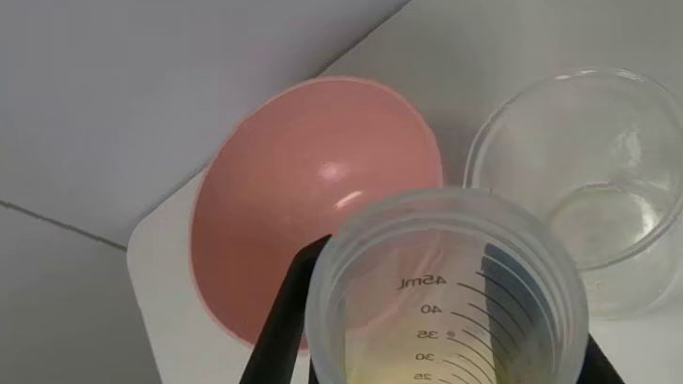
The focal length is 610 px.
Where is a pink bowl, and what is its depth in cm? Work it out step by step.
Position in the image: (333, 148)
Edges: (194, 277), (404, 99)
Span in the image = √((404 - 194)² + (277 - 99)²) = 275 px
Actual span ≈ 14.6 cm
Distance from the camera = focal length · actual span / span in the image = 610 · 14.6 / 275 = 32.4 cm
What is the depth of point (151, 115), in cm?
39.0
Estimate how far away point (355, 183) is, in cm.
36.7
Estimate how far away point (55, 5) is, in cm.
30.7
